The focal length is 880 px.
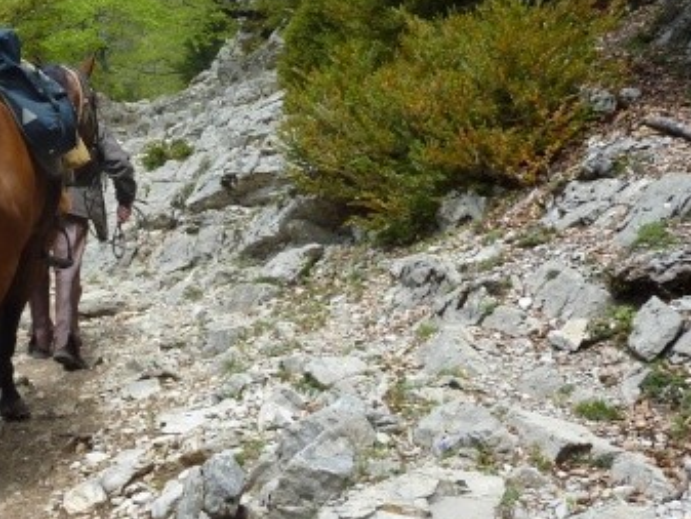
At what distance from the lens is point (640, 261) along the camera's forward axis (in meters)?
5.53

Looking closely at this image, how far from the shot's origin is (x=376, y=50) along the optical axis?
9.91 metres

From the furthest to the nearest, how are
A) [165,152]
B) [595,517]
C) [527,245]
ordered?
1. [165,152]
2. [527,245]
3. [595,517]

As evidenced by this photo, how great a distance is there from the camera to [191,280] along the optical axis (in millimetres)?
8559

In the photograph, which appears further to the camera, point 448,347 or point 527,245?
point 527,245

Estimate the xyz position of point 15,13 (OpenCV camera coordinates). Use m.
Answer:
(-6.50, -4.86, 16.53)

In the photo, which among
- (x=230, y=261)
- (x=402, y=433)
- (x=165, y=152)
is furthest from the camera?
(x=165, y=152)

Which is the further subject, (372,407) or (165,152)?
(165,152)

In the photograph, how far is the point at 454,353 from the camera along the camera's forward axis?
5312 millimetres

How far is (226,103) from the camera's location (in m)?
16.6

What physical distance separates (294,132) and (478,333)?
3880 millimetres

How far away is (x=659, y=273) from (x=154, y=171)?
9.26 m

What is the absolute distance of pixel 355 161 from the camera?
7973 millimetres

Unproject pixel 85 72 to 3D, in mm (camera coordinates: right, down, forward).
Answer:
(-2139, -1532, 6973)

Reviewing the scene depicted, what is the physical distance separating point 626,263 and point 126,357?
11.9 ft

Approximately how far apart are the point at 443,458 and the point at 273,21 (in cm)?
1572

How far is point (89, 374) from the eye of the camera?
6.47 metres

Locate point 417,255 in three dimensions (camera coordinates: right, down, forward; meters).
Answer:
(0.52, -0.04, 6.95)

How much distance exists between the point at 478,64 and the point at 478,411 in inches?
151

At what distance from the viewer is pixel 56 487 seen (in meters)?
4.61

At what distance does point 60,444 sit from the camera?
5.19 meters

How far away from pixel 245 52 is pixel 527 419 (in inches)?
712
